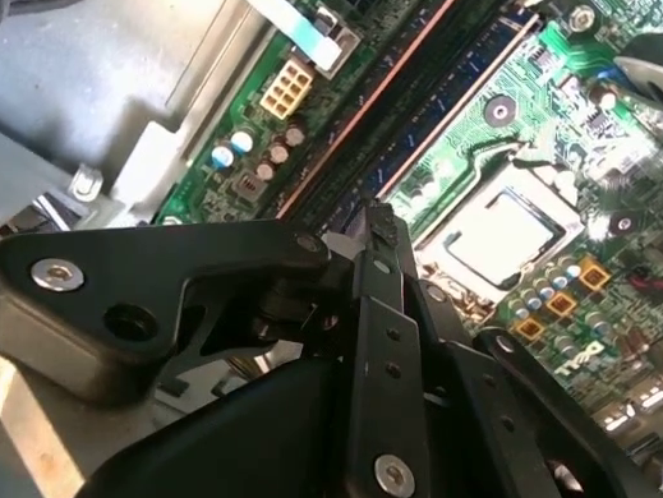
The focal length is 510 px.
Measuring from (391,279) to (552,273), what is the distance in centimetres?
12.6

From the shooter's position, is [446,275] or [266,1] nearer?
[266,1]

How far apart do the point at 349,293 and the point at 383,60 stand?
93 millimetres

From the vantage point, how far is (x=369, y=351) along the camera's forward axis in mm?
83

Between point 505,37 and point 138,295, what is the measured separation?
0.126 m

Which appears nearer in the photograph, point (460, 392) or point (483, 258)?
point (460, 392)

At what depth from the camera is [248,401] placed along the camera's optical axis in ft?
0.238

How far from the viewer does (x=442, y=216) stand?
0.669 feet

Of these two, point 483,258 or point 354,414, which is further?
point 483,258

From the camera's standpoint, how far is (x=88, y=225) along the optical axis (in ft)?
0.724

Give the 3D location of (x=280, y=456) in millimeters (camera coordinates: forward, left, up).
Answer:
(66, 7, -27)

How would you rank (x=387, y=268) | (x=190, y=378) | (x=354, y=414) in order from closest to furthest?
1. (x=354, y=414)
2. (x=387, y=268)
3. (x=190, y=378)

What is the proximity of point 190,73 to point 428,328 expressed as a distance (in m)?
0.147

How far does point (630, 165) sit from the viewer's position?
192mm

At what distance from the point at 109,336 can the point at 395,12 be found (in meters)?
0.145

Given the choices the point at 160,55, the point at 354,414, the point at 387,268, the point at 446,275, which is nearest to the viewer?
the point at 354,414

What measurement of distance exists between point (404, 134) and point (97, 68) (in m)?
0.124

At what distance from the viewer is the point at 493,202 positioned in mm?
198

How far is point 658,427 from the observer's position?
224 mm

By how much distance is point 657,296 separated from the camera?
222 mm

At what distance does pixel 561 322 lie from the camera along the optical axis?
23.3 centimetres

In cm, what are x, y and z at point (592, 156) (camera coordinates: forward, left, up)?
(19.1, -10.1, 3.6)

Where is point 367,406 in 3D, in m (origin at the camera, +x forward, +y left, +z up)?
(0.071, -0.005, -0.022)
